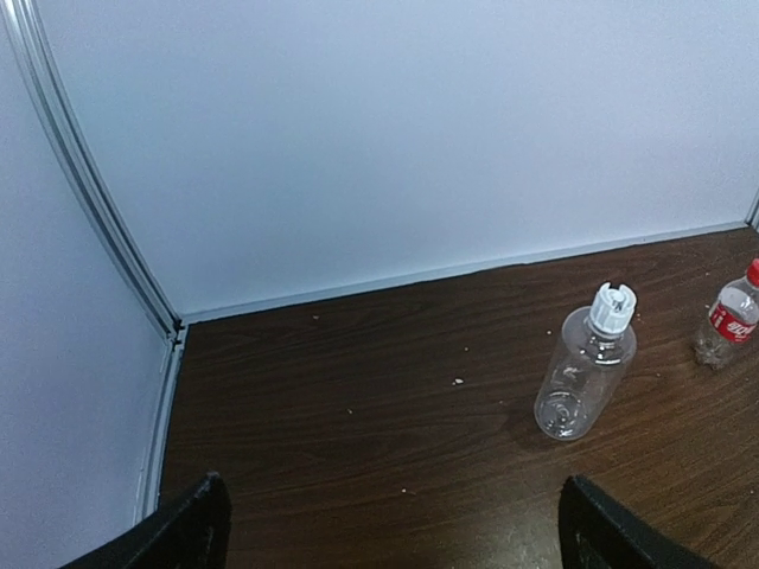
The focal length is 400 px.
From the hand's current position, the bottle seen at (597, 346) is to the right.
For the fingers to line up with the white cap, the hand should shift 0.163 meters to the right.
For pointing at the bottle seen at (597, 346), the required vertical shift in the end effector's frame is down.
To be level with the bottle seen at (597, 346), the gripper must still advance 0.182 meters.
